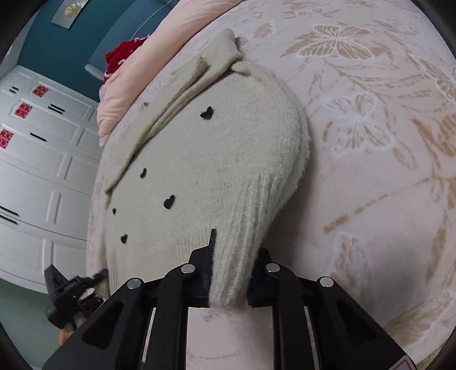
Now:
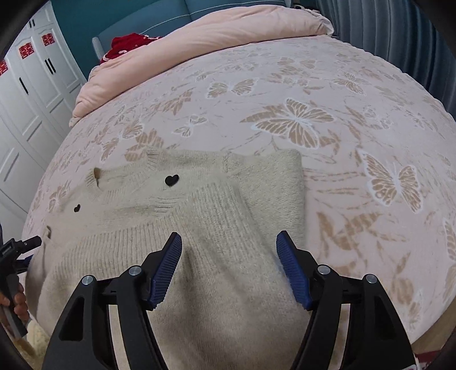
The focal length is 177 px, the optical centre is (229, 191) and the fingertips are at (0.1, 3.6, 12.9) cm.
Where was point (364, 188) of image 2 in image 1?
[435, 89]
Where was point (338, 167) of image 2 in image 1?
[403, 72]
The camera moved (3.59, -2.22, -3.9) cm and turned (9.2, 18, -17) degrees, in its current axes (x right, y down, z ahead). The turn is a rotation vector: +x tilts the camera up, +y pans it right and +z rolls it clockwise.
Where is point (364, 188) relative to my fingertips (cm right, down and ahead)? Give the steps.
Same point in image 1: (435, 89)
Lens distortion: too large to triangulate
Depth: about 15.8 cm
Right of the camera: about 15.5 cm
Down from the camera: about -0.3 cm
Offset = (right, down, depth) - fingertips = (15.5, -0.3, 15.8) - (0.1, 3.6, 12.9) = (15.4, -3.9, 2.9) cm
Between the fingers? no
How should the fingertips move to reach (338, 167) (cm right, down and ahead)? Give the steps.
Same point in image 1: (403, 72)
Lens distortion: too large to triangulate
Depth: about 18.2 cm
Right of the camera: about 13.1 cm
Down from the camera: about -2.9 cm
Offset = (right, down, depth) - fingertips = (13.1, -2.9, 18.2) - (0.1, 3.6, 12.9) = (13.0, -6.5, 5.3) cm
Between the fingers? no
